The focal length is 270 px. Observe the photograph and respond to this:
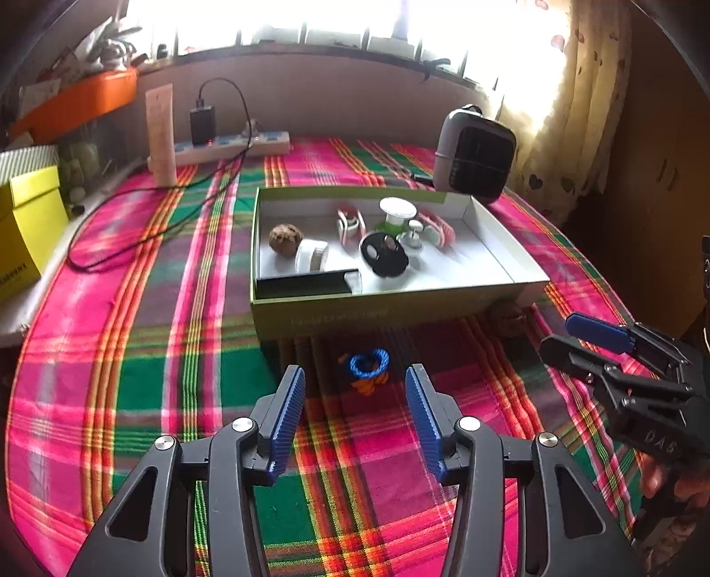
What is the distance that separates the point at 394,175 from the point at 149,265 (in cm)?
35.1

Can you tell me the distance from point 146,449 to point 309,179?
1.115 feet

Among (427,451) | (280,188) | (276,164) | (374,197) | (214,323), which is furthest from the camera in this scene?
(276,164)

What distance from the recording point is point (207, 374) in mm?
142

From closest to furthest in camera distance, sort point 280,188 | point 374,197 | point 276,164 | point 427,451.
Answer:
point 427,451 → point 280,188 → point 374,197 → point 276,164

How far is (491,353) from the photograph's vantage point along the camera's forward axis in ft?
0.599

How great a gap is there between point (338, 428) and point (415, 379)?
0.187ft

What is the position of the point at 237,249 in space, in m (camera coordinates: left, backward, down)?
(0.101, -0.218, -0.045)

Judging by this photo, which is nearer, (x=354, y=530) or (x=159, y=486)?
(x=159, y=486)

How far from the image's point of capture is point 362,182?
34.3 centimetres

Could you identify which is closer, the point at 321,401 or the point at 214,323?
the point at 321,401

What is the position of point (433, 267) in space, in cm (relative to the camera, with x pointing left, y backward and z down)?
(-7.1, -23.8, -3.1)

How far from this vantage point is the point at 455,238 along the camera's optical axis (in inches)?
11.03

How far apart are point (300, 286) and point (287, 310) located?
22mm

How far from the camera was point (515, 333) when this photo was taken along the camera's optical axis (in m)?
0.182

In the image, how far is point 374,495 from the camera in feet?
0.366

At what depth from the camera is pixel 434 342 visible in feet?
0.600

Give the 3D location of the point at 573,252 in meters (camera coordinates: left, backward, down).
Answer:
(-0.370, -0.348, -0.084)

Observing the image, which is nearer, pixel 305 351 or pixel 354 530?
pixel 354 530

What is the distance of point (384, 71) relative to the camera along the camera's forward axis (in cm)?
45.7

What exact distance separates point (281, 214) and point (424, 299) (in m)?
0.166

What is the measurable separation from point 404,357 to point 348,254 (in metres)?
0.103

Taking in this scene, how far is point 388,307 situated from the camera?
0.540 ft
